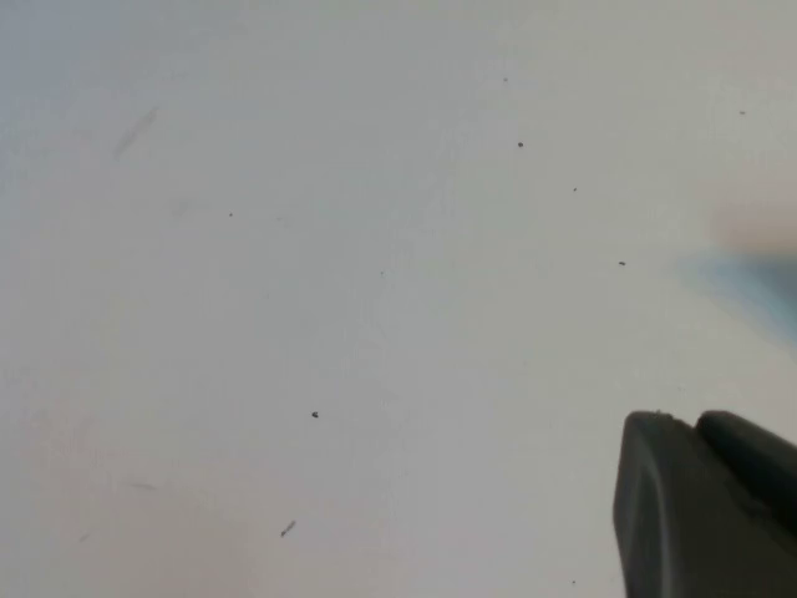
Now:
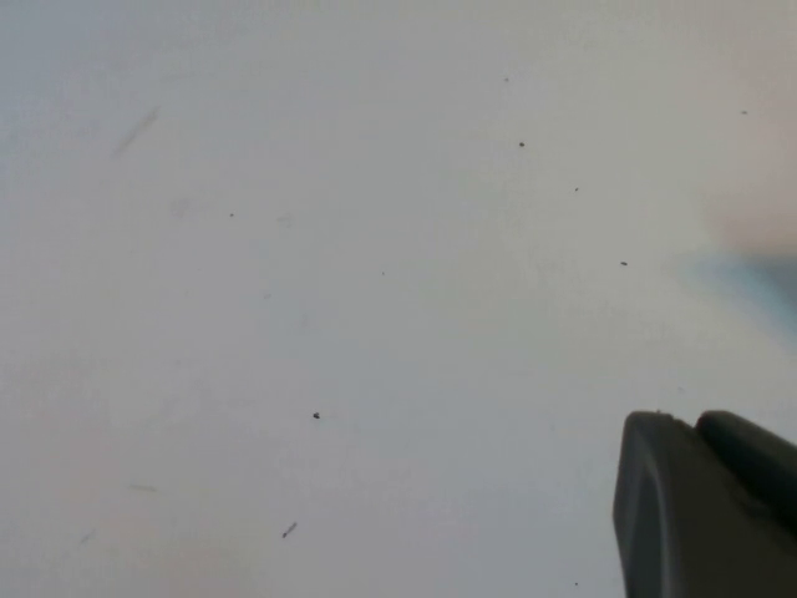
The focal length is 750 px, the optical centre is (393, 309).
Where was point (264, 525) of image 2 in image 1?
[260, 525]
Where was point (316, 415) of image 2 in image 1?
[315, 414]
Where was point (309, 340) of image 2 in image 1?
[305, 341]
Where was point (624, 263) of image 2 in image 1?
[622, 263]
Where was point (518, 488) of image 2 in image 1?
[516, 488]
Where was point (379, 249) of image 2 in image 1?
[376, 250]
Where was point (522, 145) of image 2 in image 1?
[520, 145]
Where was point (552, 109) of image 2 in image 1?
[549, 109]
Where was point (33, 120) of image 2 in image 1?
[28, 121]
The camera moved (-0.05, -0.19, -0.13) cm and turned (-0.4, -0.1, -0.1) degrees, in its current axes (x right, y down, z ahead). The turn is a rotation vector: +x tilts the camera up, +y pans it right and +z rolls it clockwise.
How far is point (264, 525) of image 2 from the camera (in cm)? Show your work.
Same point in image 1: (260, 525)
Lens distortion: small
Without the rotation = (260, 525) rotated by (0.4, 0.1, 0.1) degrees = (261, 519)
Parallax in y = 519 − 525 = -6 px, too small to triangulate
Estimated depth ≈ 24.7 cm
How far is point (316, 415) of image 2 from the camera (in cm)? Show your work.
Same point in image 1: (315, 414)
Lens distortion: small
Without the rotation = (315, 414) rotated by (0.4, 0.1, 0.1) degrees = (316, 409)
Parallax in y = 409 − 415 = -6 px, too small to triangulate
Estimated depth ≈ 28.1 cm
